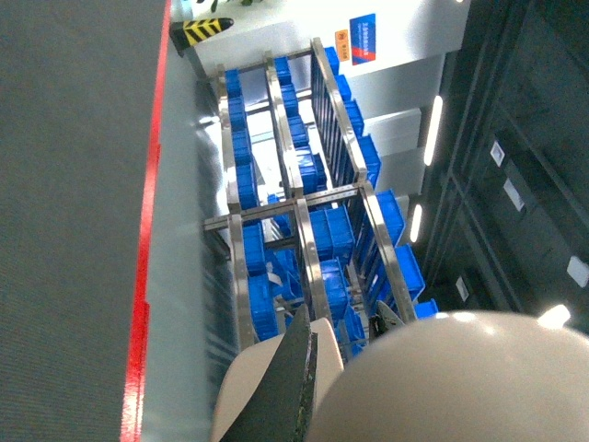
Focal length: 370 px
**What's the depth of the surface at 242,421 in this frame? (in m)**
0.069 m

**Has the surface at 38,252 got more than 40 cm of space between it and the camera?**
no

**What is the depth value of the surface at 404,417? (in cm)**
6.3 cm

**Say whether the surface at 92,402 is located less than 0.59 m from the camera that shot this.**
yes

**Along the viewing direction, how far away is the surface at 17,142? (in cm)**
29.3 cm

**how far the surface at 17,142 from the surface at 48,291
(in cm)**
12.2 cm

